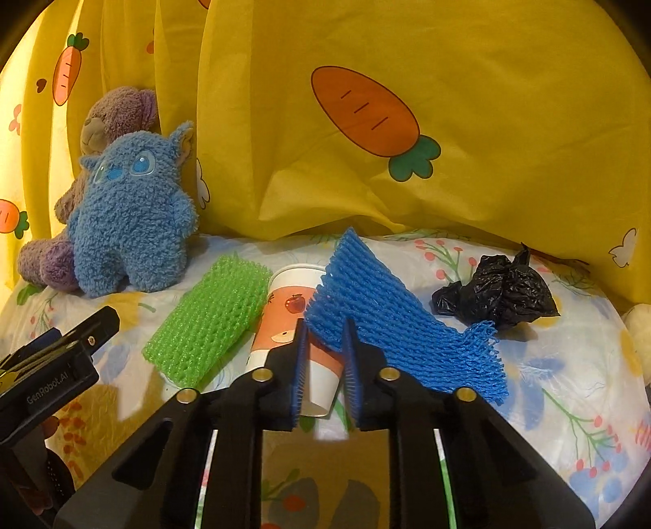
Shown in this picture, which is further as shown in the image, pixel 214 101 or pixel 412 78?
pixel 412 78

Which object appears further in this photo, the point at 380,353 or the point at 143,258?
the point at 143,258

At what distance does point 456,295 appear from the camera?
208mm

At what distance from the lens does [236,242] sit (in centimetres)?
29.3

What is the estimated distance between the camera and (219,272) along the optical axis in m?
0.21

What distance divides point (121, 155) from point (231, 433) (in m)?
0.31

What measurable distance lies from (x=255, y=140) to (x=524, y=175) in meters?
0.26

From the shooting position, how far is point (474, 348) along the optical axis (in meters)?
0.15

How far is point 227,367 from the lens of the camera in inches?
6.80

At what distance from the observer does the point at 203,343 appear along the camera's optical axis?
159 mm

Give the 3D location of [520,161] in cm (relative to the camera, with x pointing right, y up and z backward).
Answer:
(19.1, 10.2, -17.2)

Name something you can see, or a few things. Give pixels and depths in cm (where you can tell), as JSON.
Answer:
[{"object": "orange apple-print band", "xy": [291, 325]}, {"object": "purple teddy bear", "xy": [114, 118]}, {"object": "fluffy blue plush monster", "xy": [130, 215], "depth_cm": 20.4}, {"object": "crumpled black plastic bag", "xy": [500, 291], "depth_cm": 17.4}, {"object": "green foam mesh sleeve", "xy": [212, 321]}, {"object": "blue foam mesh sleeve", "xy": [390, 321]}]

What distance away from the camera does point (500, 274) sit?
185 mm

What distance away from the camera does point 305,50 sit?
19.0cm

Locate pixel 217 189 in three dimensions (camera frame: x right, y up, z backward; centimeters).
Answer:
(-11.4, 8.3, -24.4)

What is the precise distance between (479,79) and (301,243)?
0.869 feet

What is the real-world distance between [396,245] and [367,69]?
0.663 ft

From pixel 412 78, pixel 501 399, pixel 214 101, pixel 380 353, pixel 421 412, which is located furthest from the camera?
pixel 412 78
